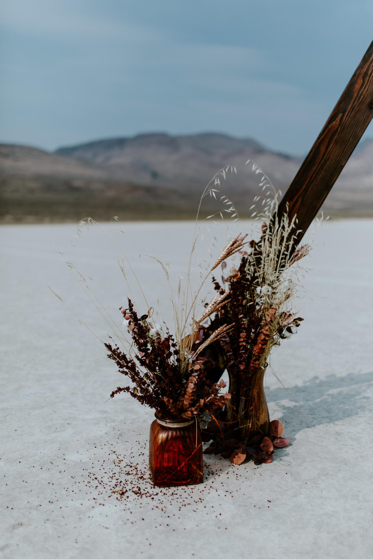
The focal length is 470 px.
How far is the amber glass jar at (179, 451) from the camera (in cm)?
206.4
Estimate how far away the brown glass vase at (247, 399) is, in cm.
232.6
